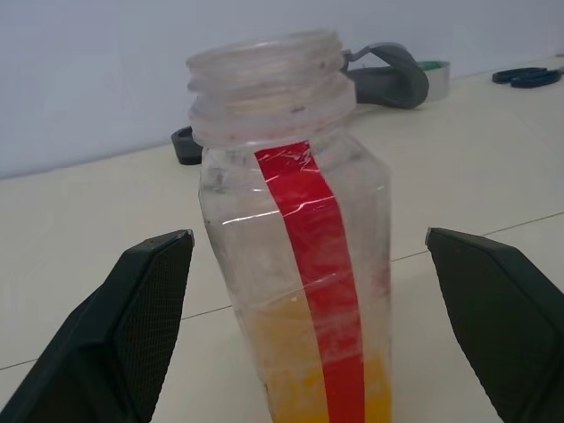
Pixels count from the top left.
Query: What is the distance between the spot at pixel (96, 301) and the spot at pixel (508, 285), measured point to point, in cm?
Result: It's about 7.7 centimeters.
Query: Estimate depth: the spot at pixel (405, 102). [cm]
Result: Depth: 47.8 centimeters.
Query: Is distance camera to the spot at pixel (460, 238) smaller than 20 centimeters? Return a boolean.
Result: true
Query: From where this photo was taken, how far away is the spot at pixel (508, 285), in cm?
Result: Its depth is about 6.7 centimeters.
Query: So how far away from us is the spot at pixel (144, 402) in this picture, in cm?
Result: The depth is 6.6 centimeters.
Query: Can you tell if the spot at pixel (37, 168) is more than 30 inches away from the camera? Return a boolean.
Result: false
